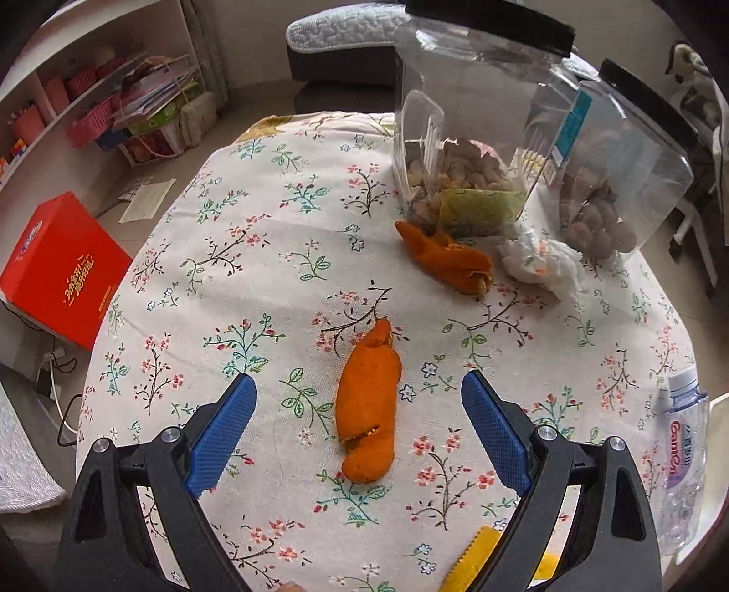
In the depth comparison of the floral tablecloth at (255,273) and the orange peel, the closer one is the orange peel.
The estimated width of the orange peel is 3.1 centimeters.
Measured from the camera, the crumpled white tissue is 14.2 centimeters away.
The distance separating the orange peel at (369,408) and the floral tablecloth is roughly 12.0 centimeters.
